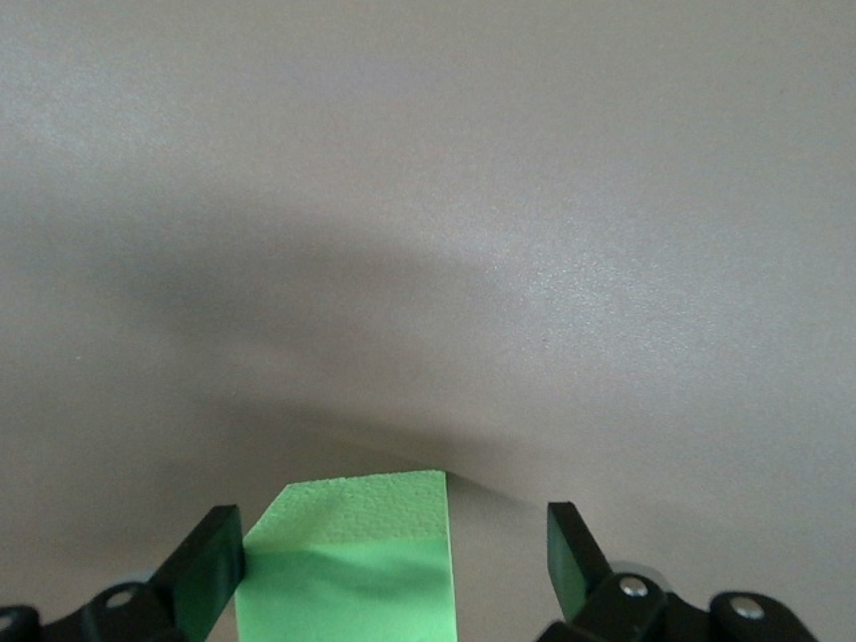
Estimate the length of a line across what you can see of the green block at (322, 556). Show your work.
Actual size ≈ 5.5 cm
Edges: (246, 556), (450, 556)
Apparent size = 450 - 246 = 204 px
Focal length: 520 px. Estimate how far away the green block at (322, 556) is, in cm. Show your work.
Depth = focal length × actual size / apparent size = 520 × 5.5 / 204 = 14.0 cm
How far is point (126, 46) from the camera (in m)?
0.181
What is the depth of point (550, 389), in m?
0.196
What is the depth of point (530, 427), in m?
0.197
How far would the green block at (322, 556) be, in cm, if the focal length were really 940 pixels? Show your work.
Depth = focal length × actual size / apparent size = 940 × 5.5 / 204 = 25.3 cm
